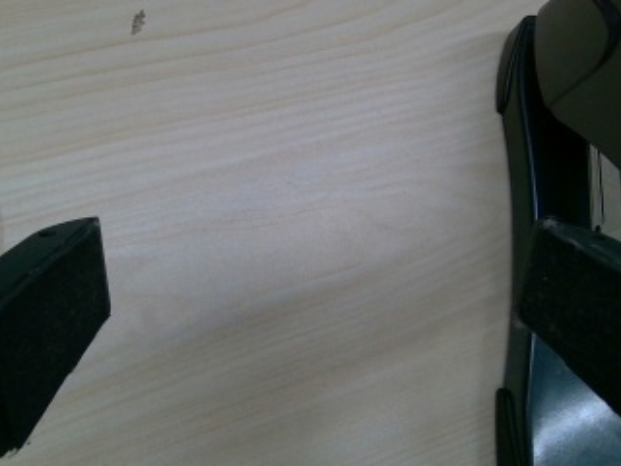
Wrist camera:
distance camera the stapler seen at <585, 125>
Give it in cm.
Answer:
roughly 17.4 centimetres
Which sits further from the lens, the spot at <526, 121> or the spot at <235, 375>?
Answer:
the spot at <526, 121>
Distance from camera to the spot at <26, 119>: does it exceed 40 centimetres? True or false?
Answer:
false
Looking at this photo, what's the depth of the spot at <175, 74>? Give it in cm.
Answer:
roughly 19.9 centimetres
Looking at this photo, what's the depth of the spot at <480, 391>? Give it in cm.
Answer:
roughly 16.8 centimetres
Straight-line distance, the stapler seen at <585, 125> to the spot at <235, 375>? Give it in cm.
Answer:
roughly 16.9 centimetres
